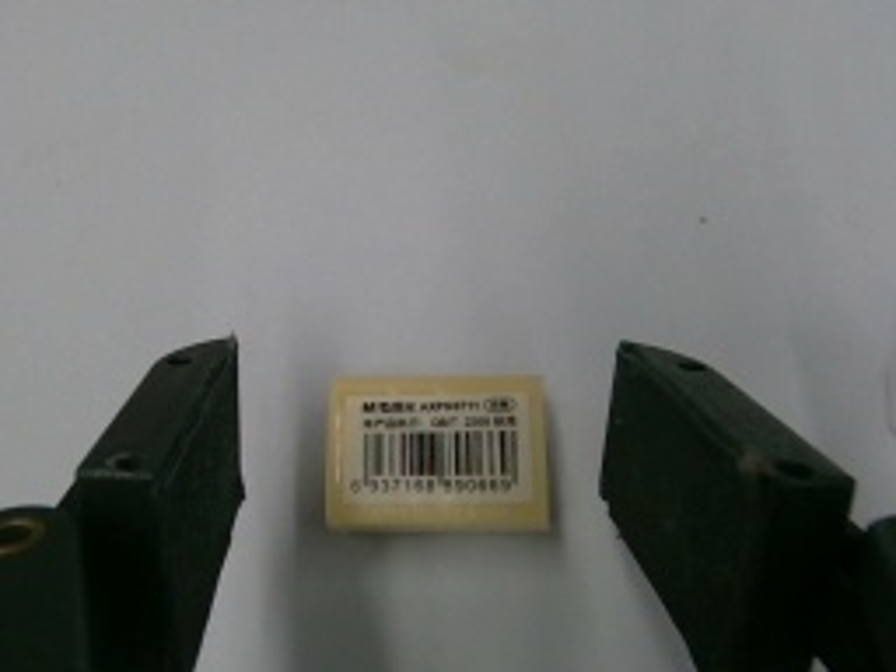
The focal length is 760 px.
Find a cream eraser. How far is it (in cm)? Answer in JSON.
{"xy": [435, 449], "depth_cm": 11.3}
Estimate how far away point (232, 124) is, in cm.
15.0
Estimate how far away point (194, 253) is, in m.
0.142
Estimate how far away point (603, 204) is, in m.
0.136
